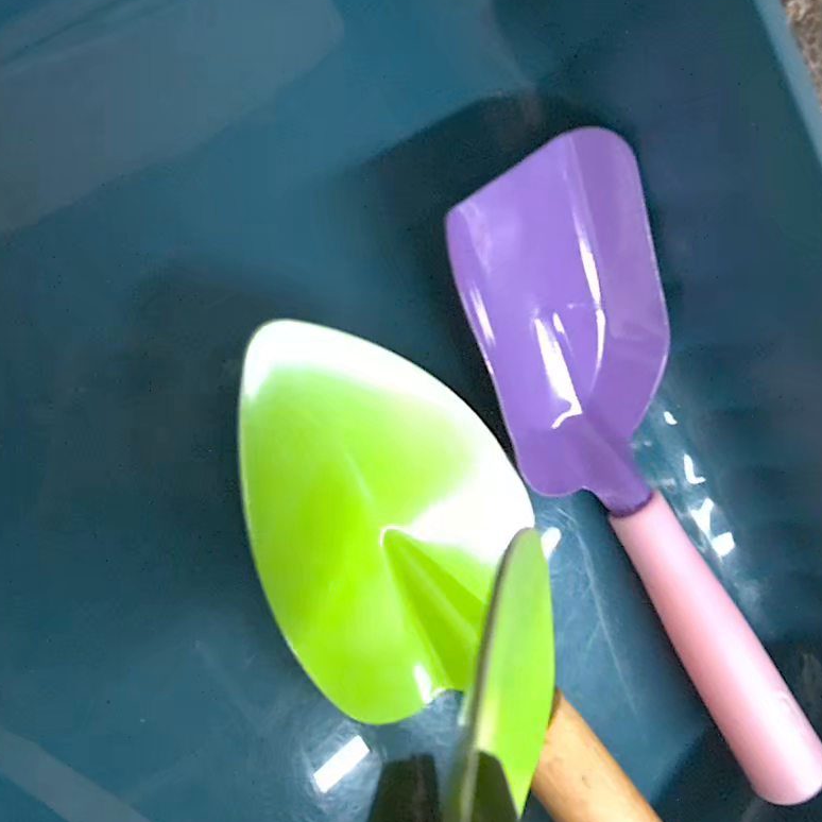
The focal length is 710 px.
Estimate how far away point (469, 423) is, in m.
0.175
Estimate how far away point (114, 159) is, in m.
0.155
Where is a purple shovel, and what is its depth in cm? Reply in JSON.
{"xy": [548, 237], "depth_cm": 18.7}
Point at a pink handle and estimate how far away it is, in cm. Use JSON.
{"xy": [739, 684], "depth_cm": 21.4}
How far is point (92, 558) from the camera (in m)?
0.156
